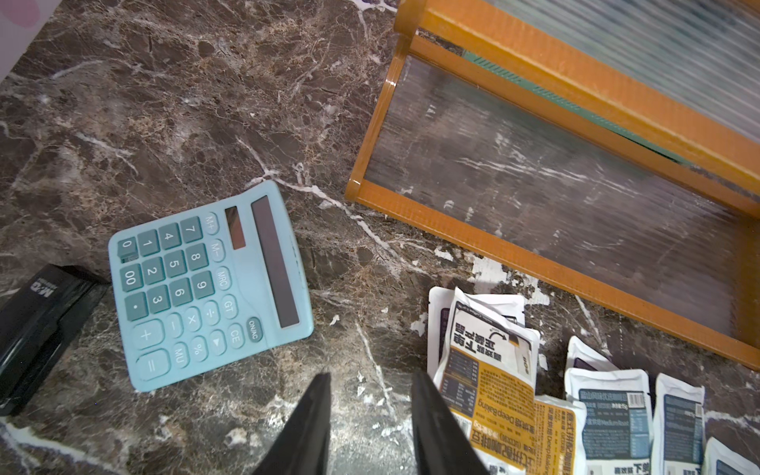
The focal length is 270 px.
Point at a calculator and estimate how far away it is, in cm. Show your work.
Pixel: (212, 291)
Opposite edges: (117, 316), (299, 254)
Size in the image = √((299 − 117)² + (316 − 254)²) = 192 px
Real size ≈ 14.4 cm
Distance = focal length × real size ÷ size in the image = 270 × 14.4 ÷ 192 = 20.2 cm
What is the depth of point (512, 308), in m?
0.258
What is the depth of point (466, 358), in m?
0.208
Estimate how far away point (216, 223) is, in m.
0.213
